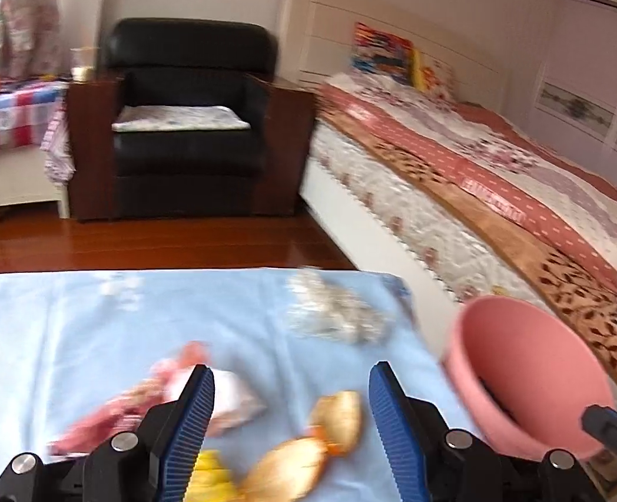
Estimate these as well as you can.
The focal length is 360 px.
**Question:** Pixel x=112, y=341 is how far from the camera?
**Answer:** Pixel x=112, y=341 sits about 26.8 centimetres away.

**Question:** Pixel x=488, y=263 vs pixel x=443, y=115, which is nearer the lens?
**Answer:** Pixel x=488, y=263 is in front.

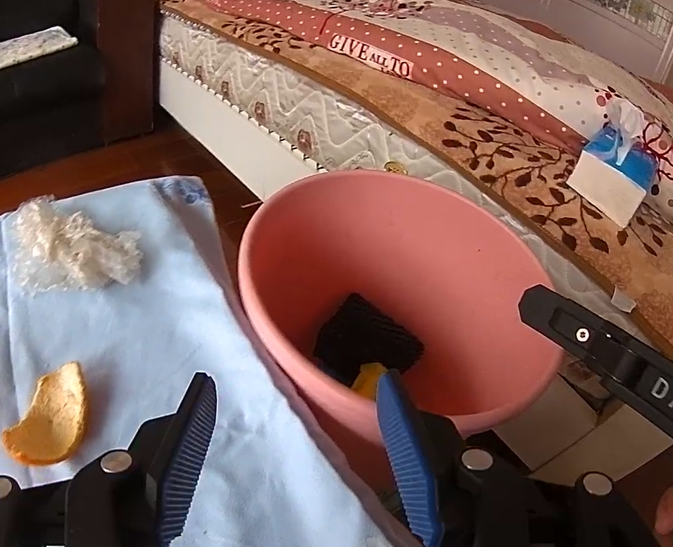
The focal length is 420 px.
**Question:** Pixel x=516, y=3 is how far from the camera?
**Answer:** Pixel x=516, y=3 sits about 223.6 centimetres away.

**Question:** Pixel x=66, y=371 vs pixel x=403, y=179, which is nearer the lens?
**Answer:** Pixel x=66, y=371 is in front.

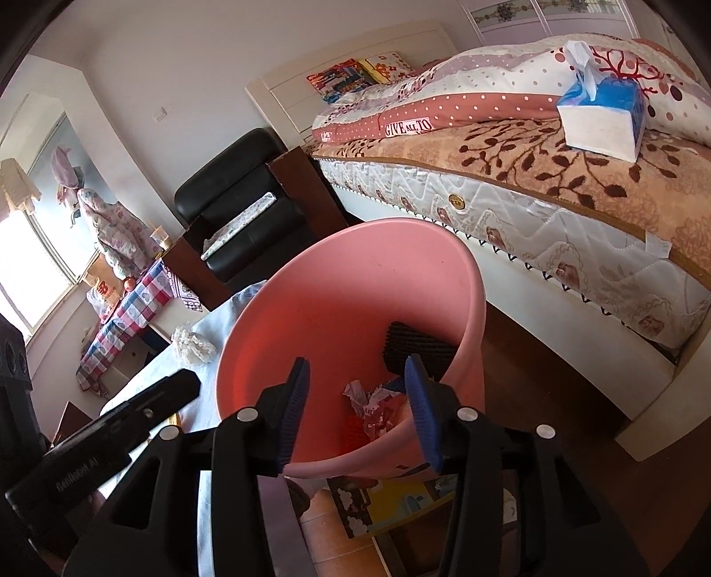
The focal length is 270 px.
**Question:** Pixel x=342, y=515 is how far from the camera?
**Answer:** Pixel x=342, y=515 sits about 27.7 centimetres away.

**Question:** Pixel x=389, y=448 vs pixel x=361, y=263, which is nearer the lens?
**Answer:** Pixel x=389, y=448 is in front.

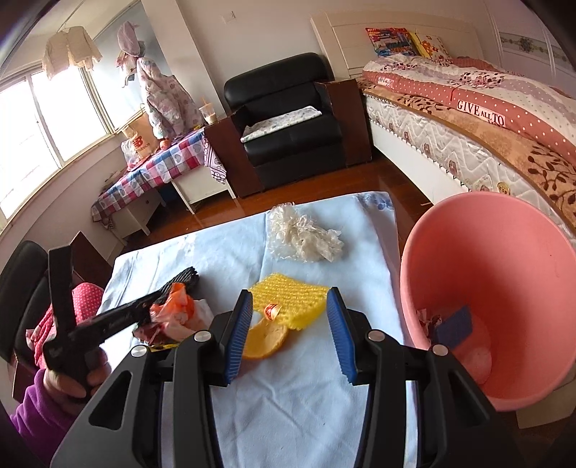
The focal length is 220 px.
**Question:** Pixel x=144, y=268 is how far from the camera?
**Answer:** Pixel x=144, y=268 sits about 35.0 centimetres away.

